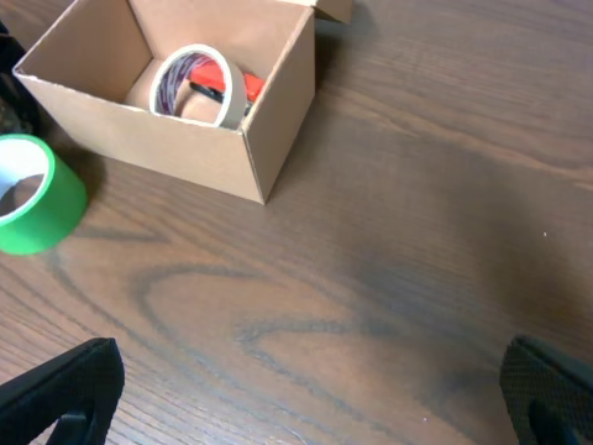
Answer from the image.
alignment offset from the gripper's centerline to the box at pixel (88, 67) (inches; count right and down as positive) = (-7.8, -1.9)
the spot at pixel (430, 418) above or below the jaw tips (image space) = below
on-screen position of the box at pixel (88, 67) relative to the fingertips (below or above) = above
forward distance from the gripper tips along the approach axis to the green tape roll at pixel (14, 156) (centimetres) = 26.2
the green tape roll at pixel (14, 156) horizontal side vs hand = left
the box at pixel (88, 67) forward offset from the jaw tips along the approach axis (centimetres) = 30.6
